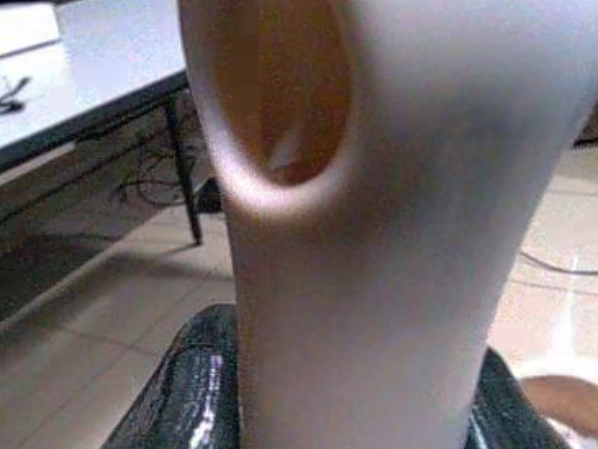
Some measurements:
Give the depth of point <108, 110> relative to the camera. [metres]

About 0.644 m.

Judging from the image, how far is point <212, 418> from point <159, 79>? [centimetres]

About 67.2 cm.

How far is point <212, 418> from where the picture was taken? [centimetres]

About 6.2 cm.

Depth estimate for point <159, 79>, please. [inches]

About 27.5 in.

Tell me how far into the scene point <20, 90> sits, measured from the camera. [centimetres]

About 73.0 cm.

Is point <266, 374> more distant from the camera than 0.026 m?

Yes.

